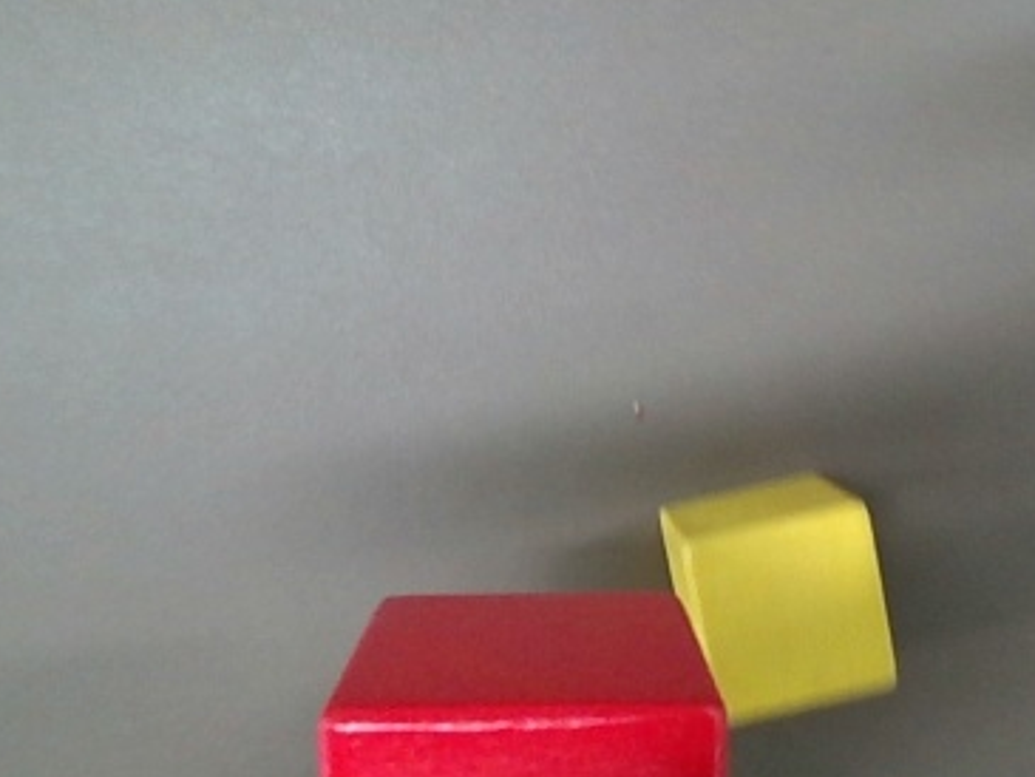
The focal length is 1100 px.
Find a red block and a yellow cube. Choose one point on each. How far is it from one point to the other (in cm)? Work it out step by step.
Red block: pixel (523, 750), depth: about 13.6 cm
Yellow cube: pixel (775, 565), depth: about 28.3 cm
Gap in the image plane: about 5.5 cm
Depth gap = 28.3 - 13.6 = 14.7 cm
Distance = sqrt(gap in the image plane^2 + depth gap^2) = sqrt(5.5^2 + 14.7^2) = 15.7 cm
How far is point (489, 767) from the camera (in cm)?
13.6
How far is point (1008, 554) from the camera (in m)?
0.334
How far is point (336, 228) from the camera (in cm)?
30.4
